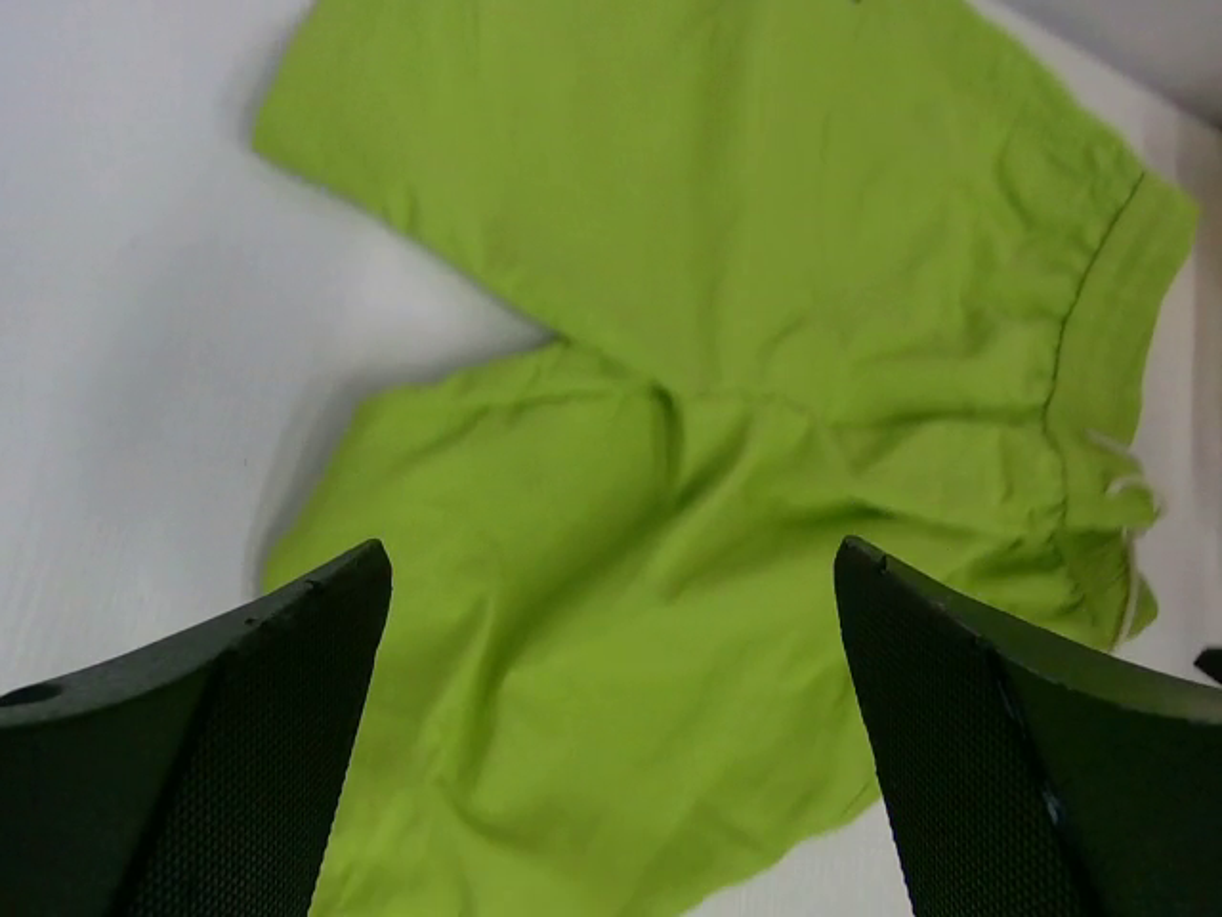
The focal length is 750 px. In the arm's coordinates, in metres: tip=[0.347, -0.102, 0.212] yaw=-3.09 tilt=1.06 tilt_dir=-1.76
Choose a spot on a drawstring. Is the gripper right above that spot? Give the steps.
Drawstring: at (1131, 482)
Going straight down, the gripper lands at: (450, 552)
Gap right in the picture ≈ 0.369 m
Gap up in the picture ≈ 0.035 m
Picture right, in the arm's axes = (cos(yaw), sin(yaw)) = (cos(-3.09), sin(-3.09)) = (-0.999, -0.052)
Picture up, in the arm's axes = (-sin(yaw), cos(yaw)) = (0.052, -0.999)
Move = gap right * picture right + gap up * picture up = 0.369 * (-0.999, -0.052) + 0.035 * (0.052, -0.999) = (-0.367, -0.054) m
New position = tip + move = (0.347, -0.102) + (-0.367, -0.054) = (-0.020, -0.156) m
Length of the move = sqrt((-0.367)^2 + (-0.054)^2) = 0.371 m
Lined up (within 0.02 m)? 0.371 >= 0.02, so no
